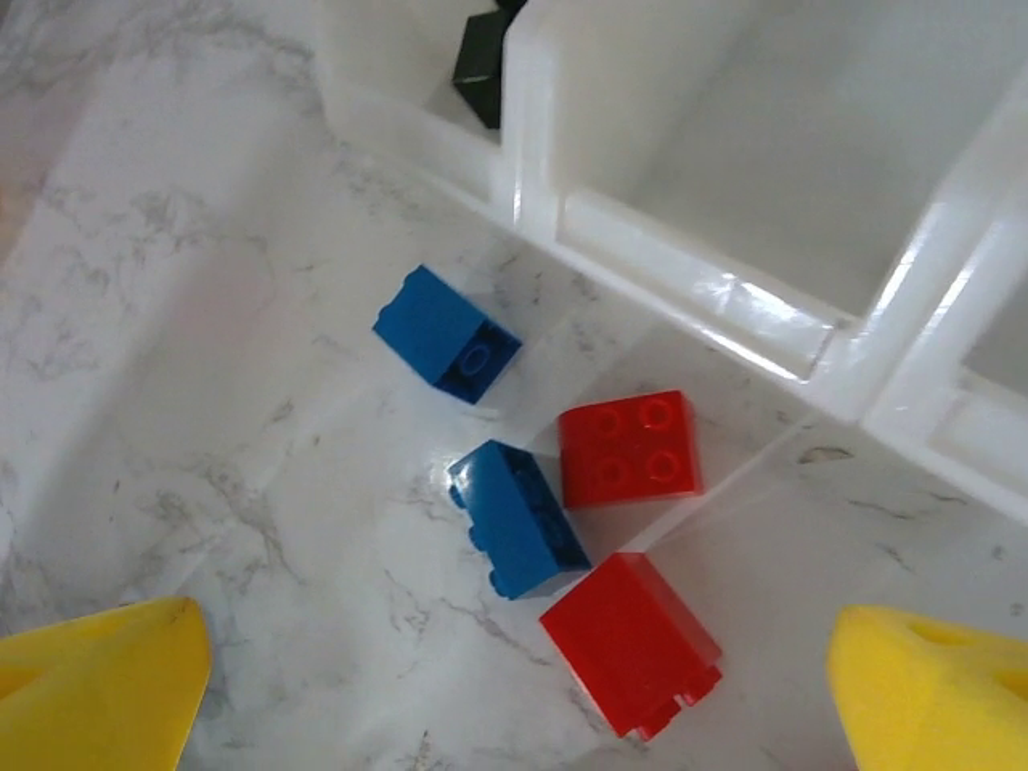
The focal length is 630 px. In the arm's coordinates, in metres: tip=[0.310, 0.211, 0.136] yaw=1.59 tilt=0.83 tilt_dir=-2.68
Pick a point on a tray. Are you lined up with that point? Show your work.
Tray: pixel (689, 281)
Spot straight below the gripper: (660, 614)
Offset right in the picture ≈ 0.017 m
Offset up in the picture ≈ 0.091 m
Picture right, in the arm's axes = (cos(yaw), sin(yaw)) = (cos(1.59), sin(1.59)) = (-0.019, 1.000)
Picture up, in the arm's axes = (-sin(yaw), cos(yaw)) = (-1.000, -0.019)
Move = offset right × picture right + offset up × picture up = 0.017 × (-0.019, 1.000) + 0.091 × (-1.000, -0.019) = (-0.091, 0.015) m
New position = tip + move = (0.310, 0.211) + (-0.091, 0.015) = (0.219, 0.226) m
Distance to move = √((-0.091)² + 0.015²) = 0.092 m
Lined up (within 0.02 m)? 0.092 ≥ 0.02, so no
